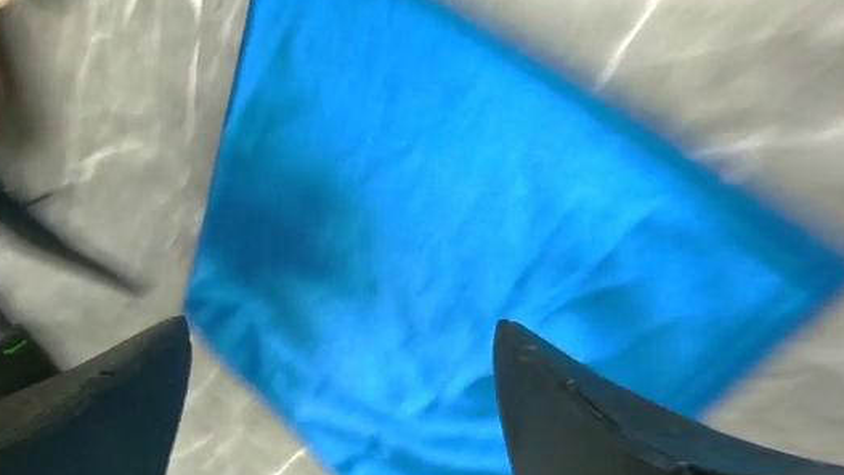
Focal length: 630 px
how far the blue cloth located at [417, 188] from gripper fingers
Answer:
125 millimetres
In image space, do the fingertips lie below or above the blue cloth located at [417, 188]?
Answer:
below
